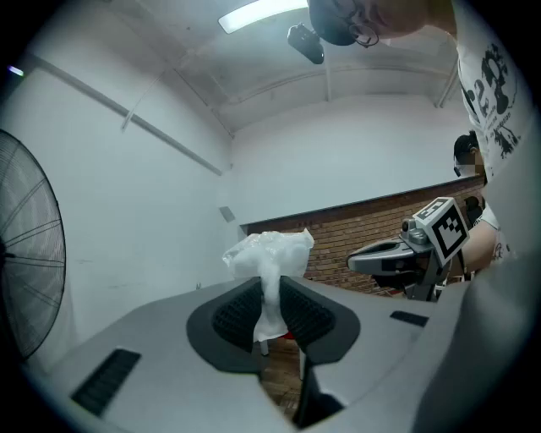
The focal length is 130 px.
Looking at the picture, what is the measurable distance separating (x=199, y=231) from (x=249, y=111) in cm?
227.3

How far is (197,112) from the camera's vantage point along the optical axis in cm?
140.1

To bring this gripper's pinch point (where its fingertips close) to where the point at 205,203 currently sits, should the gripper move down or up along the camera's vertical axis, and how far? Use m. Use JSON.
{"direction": "up", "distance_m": 0.204}

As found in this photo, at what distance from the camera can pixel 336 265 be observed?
4.721ft

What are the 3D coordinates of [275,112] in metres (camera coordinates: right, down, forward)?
(0.106, -1.993, 2.067)

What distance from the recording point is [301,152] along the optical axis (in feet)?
5.881

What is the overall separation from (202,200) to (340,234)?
179.6 cm

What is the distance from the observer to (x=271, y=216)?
1714 millimetres

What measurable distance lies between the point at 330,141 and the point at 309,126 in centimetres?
49.8

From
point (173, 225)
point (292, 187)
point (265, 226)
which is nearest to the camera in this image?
point (173, 225)

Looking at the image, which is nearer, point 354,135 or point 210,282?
point 210,282

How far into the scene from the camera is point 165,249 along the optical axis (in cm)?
93.5

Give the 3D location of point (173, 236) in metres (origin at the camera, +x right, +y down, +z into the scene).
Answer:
(-0.923, 0.202, 1.041)

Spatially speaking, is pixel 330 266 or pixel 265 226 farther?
pixel 265 226

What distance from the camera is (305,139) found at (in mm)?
1824

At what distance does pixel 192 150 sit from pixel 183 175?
0.346 metres

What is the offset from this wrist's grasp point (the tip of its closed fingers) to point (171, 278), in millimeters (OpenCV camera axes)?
(-905, 521, 803)

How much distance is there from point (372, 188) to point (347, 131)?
3.308 feet

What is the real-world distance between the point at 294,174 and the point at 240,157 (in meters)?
1.093

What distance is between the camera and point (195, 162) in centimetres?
142.9

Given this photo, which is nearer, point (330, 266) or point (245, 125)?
point (330, 266)

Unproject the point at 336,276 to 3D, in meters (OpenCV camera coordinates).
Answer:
(0.829, 0.762, 1.404)

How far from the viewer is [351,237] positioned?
145.7cm

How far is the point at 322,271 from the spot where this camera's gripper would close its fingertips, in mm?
1657

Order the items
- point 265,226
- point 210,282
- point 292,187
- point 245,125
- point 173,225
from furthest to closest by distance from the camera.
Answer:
1. point 245,125
2. point 265,226
3. point 292,187
4. point 210,282
5. point 173,225

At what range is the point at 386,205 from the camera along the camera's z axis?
1358 mm

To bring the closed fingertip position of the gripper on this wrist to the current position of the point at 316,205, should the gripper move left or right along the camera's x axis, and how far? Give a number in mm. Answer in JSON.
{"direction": "right", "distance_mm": 573}
